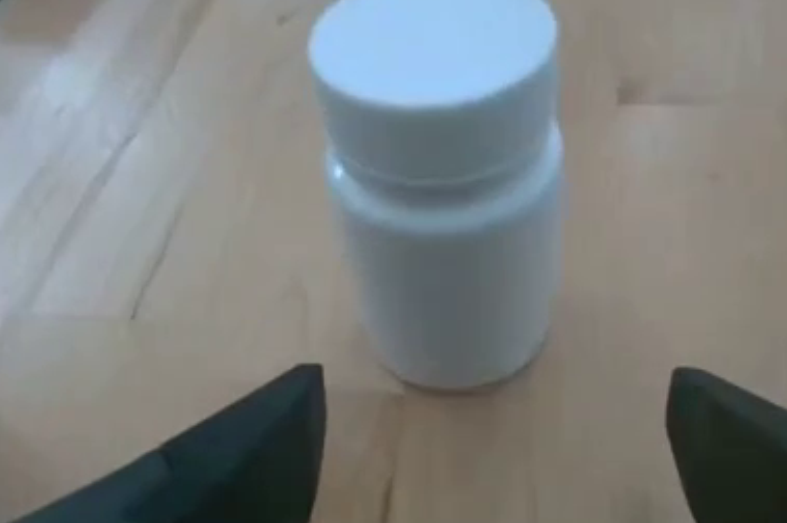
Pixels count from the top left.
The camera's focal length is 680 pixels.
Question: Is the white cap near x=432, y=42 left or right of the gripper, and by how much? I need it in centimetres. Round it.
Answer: Left: 1 centimetre.

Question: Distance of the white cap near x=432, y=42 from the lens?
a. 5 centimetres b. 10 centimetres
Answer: b

